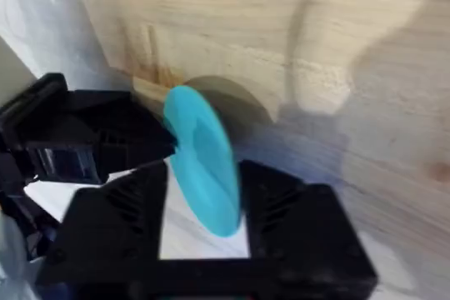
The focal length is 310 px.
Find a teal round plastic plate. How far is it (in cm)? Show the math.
Position in the image: (202, 163)
Opposite edges: (178, 87), (227, 235)
Span in pixels = sqrt((227 - 178)^2 + (235 - 87)^2) = 156 px
True span: about 11.1 cm
Depth = focal length * true span / span in pixels = 310 * 11.1 / 156 = 22.1 cm
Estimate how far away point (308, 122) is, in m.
0.184
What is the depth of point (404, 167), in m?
0.162
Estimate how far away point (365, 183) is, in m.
0.179
